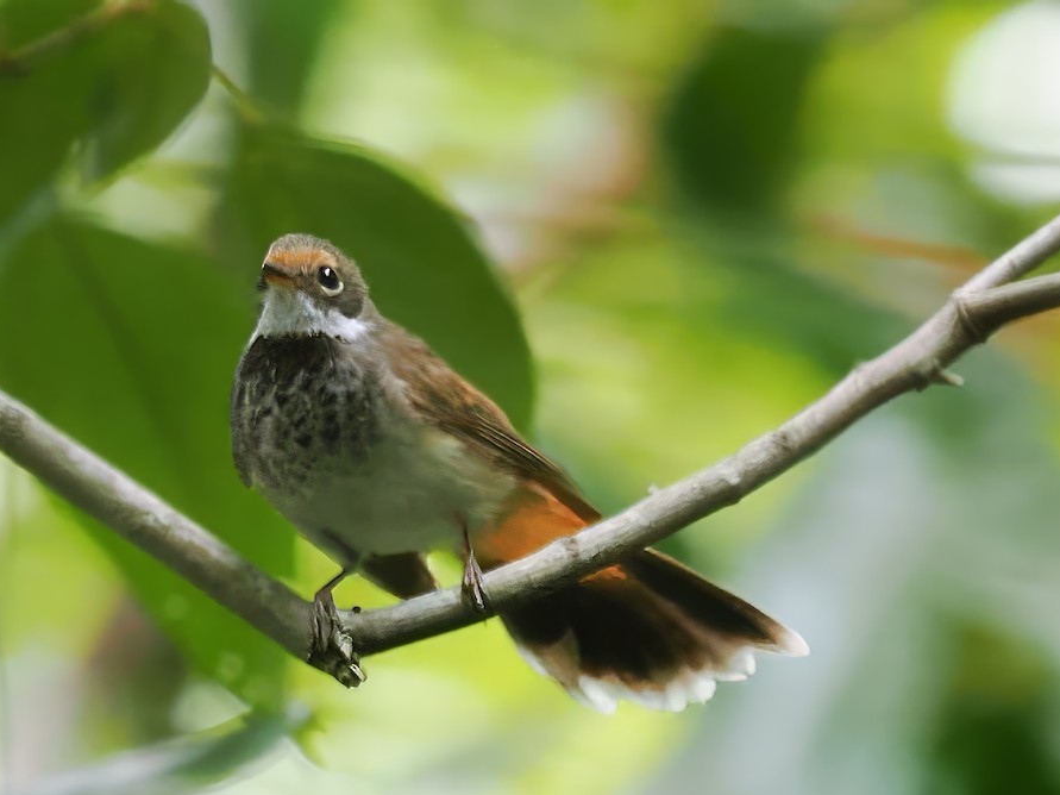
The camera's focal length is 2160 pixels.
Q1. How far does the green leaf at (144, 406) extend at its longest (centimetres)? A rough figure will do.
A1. 11 cm

